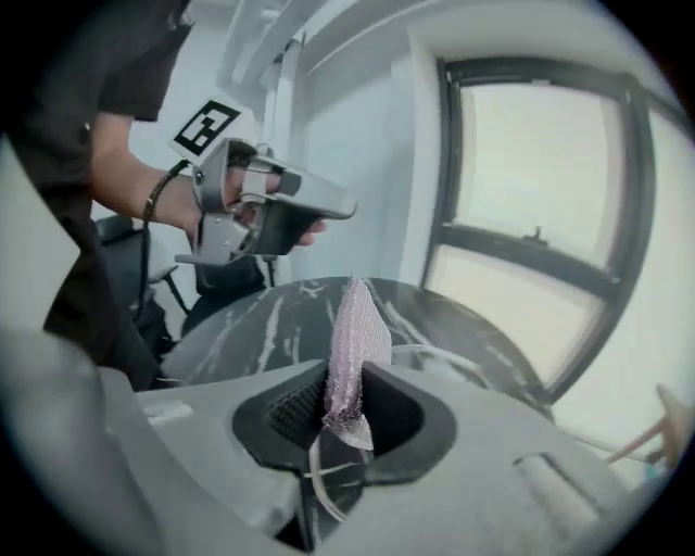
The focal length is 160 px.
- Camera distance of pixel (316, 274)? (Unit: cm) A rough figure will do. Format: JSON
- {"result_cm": 104}
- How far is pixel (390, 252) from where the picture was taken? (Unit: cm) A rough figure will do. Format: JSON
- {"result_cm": 61}
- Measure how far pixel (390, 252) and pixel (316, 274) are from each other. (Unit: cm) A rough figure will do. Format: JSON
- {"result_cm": 57}
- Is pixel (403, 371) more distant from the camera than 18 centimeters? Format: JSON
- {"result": false}
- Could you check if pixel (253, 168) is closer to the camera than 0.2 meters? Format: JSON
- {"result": true}
